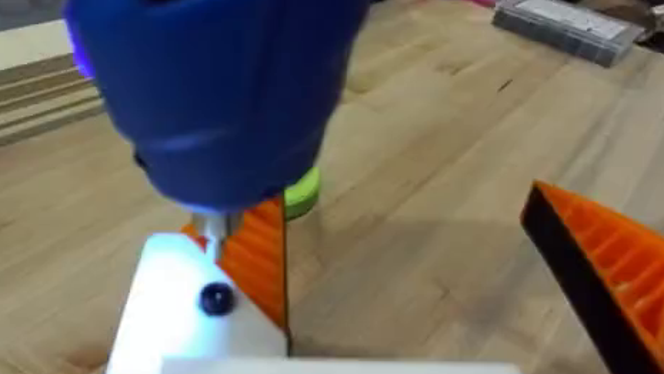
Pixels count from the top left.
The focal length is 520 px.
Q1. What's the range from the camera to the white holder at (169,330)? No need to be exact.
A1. ~5 in.

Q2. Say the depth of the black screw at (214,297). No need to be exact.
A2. ~6 in.

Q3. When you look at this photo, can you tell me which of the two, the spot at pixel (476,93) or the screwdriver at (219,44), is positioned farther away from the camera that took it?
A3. The spot at pixel (476,93).

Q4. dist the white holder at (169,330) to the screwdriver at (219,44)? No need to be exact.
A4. ~4 in.

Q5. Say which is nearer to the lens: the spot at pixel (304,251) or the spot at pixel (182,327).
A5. The spot at pixel (182,327).

